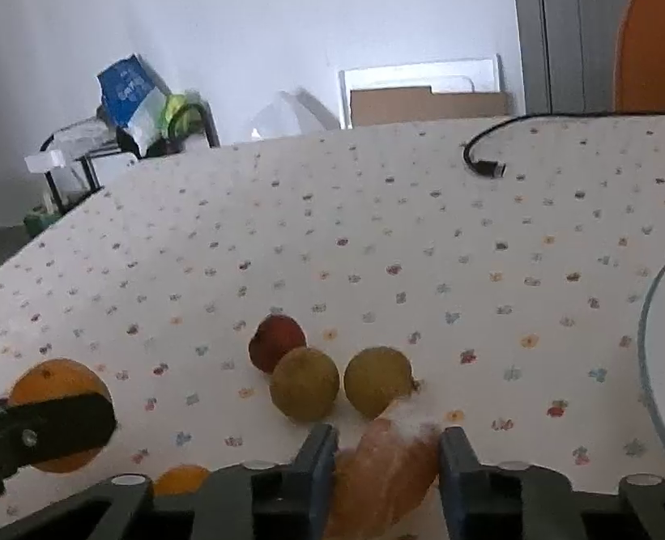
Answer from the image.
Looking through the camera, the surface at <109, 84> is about 67 inches away.
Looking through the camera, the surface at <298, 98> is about 71 inches away.
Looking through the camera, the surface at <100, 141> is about 76 inches away.
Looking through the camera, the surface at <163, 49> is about 73 inches away.
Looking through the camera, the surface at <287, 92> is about 71 inches away.
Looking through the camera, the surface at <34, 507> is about 8 inches away.
